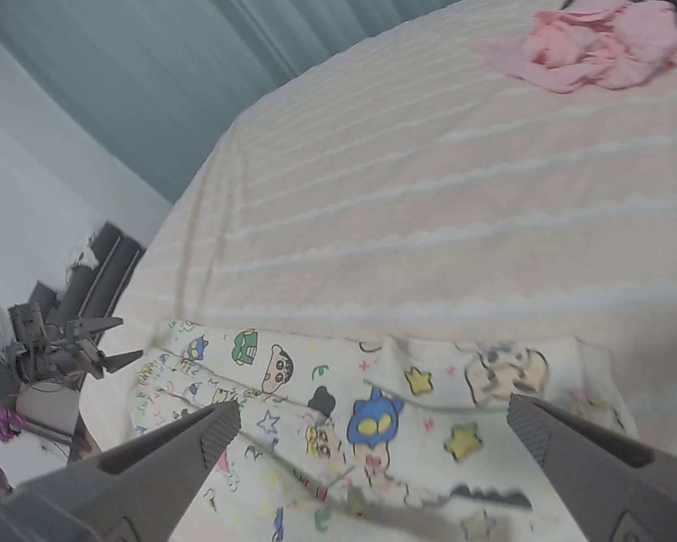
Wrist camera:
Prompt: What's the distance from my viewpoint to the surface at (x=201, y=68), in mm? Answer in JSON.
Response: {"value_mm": 1296}

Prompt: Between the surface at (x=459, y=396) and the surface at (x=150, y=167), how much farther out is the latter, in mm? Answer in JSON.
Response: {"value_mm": 1800}

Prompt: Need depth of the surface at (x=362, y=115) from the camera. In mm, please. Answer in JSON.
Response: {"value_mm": 515}

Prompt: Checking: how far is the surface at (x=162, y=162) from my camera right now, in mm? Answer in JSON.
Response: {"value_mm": 1917}

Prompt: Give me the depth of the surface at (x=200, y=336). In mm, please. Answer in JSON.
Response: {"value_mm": 407}

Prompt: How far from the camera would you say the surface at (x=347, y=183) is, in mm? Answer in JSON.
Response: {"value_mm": 407}

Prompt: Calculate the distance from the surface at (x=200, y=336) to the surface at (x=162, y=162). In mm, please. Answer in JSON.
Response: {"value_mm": 2091}

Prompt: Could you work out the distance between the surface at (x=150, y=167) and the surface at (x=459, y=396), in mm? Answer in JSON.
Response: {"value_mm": 2530}

